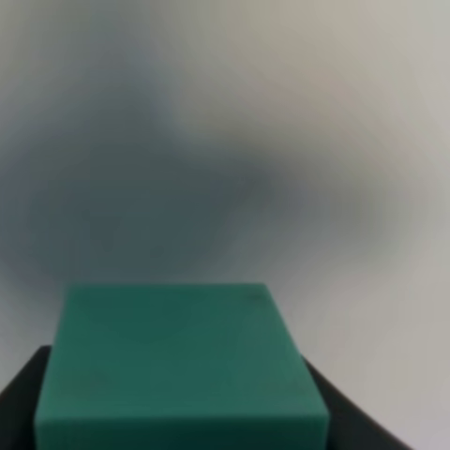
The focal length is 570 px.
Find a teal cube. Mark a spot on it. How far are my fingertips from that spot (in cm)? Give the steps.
Where the fingertips would meet: at (170, 367), depth ≈ 12.4 cm
Teal cube: at (178, 360), depth ≈ 9.5 cm
Forward = object depth − fingertip depth = 9.5 − 12.4 = -2.9 cm
Right of the fingertips ≈ 0.1 cm
Down from the fingertips ≈ -0.8 cm
Straight-line distance = √(forward² + right² + down²) = √((-2.9)² + 0.1² + (-0.8)²) = 3.0 cm
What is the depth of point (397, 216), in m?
0.143
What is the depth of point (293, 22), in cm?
12.5
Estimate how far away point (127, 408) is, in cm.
8.5
